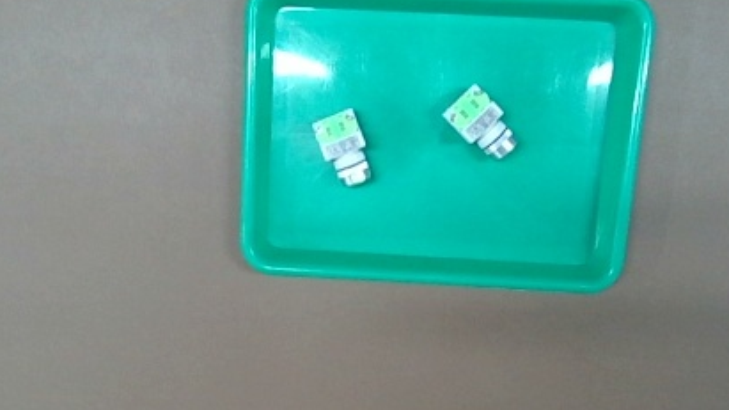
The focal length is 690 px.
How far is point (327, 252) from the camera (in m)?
0.632
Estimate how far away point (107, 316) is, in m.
0.660
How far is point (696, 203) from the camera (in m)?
0.611
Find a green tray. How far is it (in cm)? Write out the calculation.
Location: (446, 213)
Endpoints: (244, 123), (639, 144)
Size in the image = √((639 - 244)² + (144 - 123)²) = 396 px
Actual size ≈ 33.7 cm
Distance = focal length · actual size / size in the image = 690 · 33.7 / 396 = 58.7 cm
